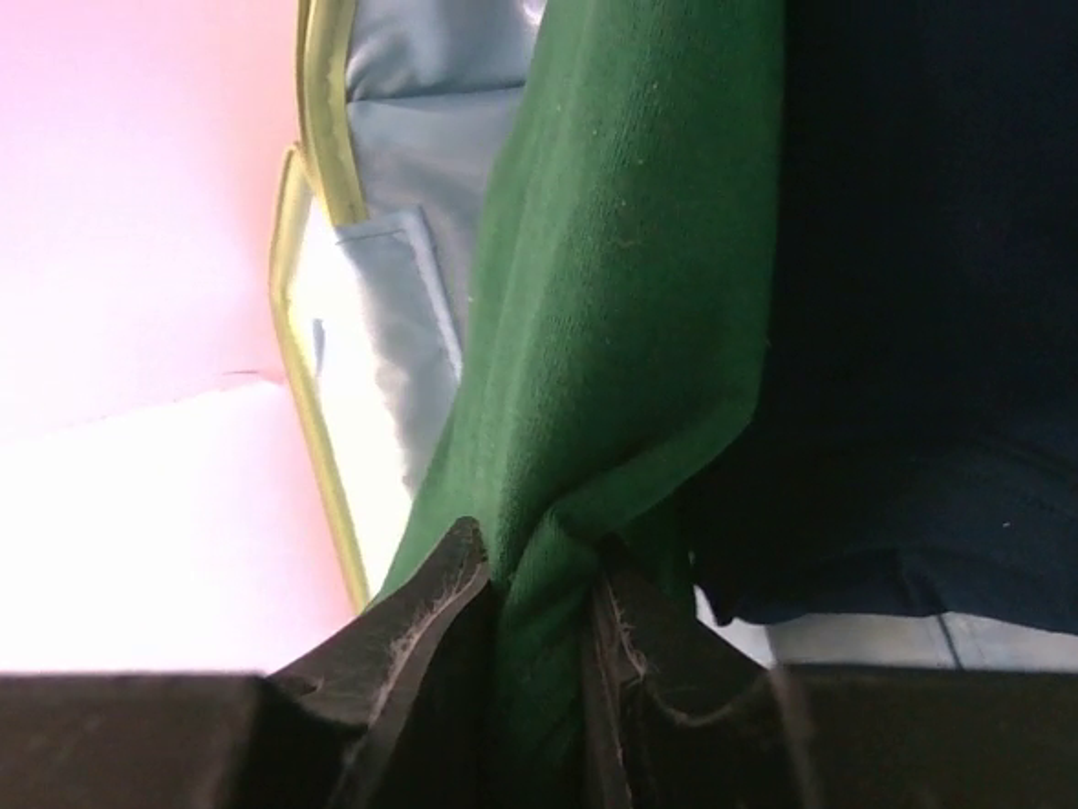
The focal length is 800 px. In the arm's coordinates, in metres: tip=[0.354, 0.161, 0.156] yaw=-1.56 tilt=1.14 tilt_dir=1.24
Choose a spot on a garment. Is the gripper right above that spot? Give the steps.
Garment: pixel (1033, 449)
Going straight down, the gripper lands at: (897, 424)
Error right in the picture ≈ 0.028 m
Error up in the picture ≈ 0.008 m, after correcting for the viewing angle (in raw pixels, the point is below the landing spot)
Picture right, in the arm's axes = (cos(yaw), sin(yaw)) = (cos(-1.56), sin(-1.56)) = (0.011, -1.000)
Picture up, in the arm's axes = (-sin(yaw), cos(yaw)) = (1.000, 0.011)
Move = error right × picture right + error up × picture up = 0.028 × (0.011, -1.000) + 0.008 × (1.000, 0.011) = (0.008, -0.028) m
Target = tip + move = (0.354, 0.161) + (0.008, -0.028) = (0.362, 0.133) m
Length of the move = √(0.008² + (-0.028)²) = 0.029 m
Lined up (within 0.02 m)? 0.029 ≥ 0.02, so no
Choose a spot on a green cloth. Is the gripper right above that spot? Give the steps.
Green cloth: pixel (628, 220)
Going straight down, the gripper lands at: (897, 424)
Error right in the picture ≈ 0.001 m
Error up in the picture ≈ 0.058 m
Picture right, in the arm's axes = (cos(yaw), sin(yaw)) = (cos(-1.56), sin(-1.56)) = (0.011, -1.000)
Picture up, in the arm's axes = (-sin(yaw), cos(yaw)) = (1.000, 0.011)
Move = error right × picture right + error up × picture up = 0.001 × (0.011, -1.000) + 0.058 × (1.000, 0.011) = (0.058, 0.000) m
Target = tip + move = (0.354, 0.161) + (0.058, 0.000) = (0.412, 0.161) m
Length of the move = √(0.058² + 0.000²) = 0.058 m
Lined up (within 0.02 m)? 0.058 ≥ 0.02, so no
